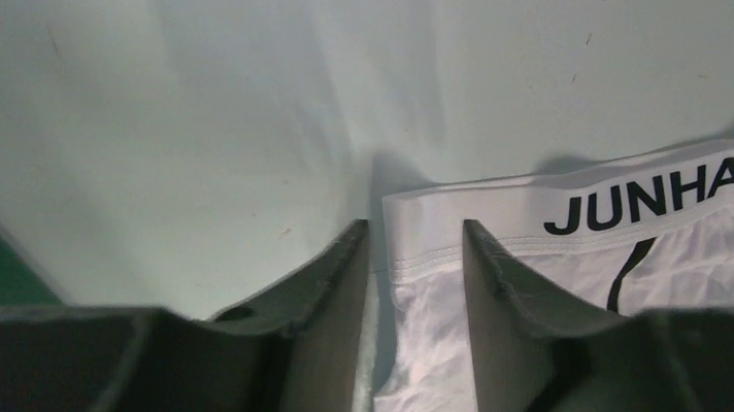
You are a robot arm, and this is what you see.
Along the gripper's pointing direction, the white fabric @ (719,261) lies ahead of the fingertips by 0.027 m.
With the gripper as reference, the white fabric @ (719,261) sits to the right.
